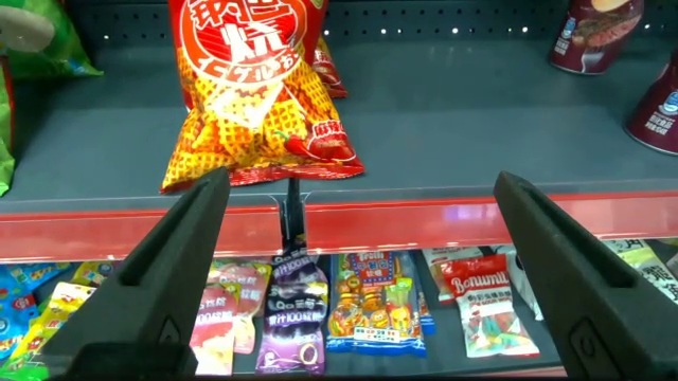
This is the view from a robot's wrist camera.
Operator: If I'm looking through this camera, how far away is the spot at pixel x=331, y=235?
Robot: 10.6 inches
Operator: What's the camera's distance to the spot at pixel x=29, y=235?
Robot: 10.8 inches
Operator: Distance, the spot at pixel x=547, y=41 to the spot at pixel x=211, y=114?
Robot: 18.8 inches
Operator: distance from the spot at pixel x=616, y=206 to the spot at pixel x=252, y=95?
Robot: 11.7 inches
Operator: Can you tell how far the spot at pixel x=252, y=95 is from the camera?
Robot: 9.4 inches
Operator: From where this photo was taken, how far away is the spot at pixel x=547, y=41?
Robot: 18.8 inches
